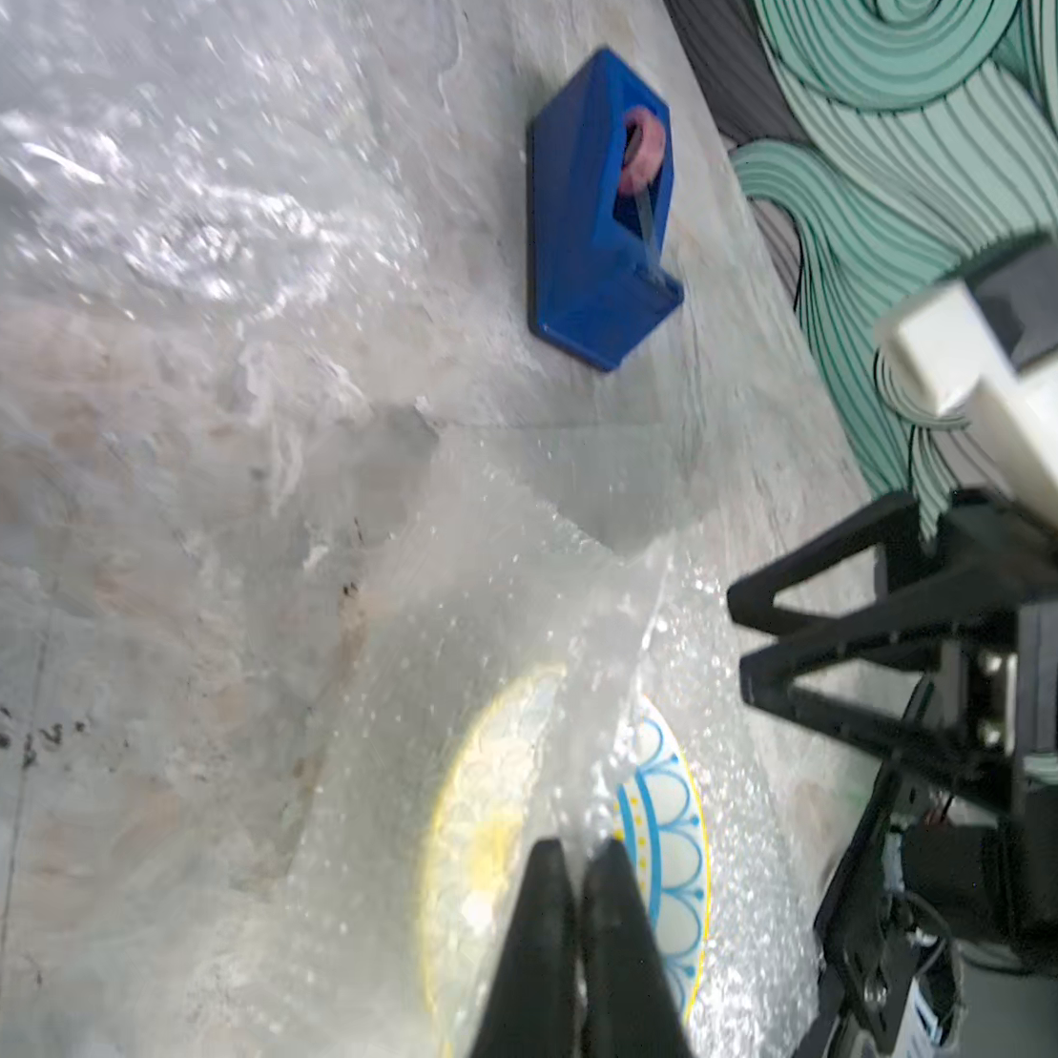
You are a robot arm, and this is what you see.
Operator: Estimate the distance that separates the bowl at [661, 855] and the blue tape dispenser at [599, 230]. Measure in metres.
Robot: 0.269
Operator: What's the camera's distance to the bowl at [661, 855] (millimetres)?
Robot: 242
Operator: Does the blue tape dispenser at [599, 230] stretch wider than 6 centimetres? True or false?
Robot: True.
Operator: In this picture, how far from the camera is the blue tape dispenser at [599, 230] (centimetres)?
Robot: 32.8
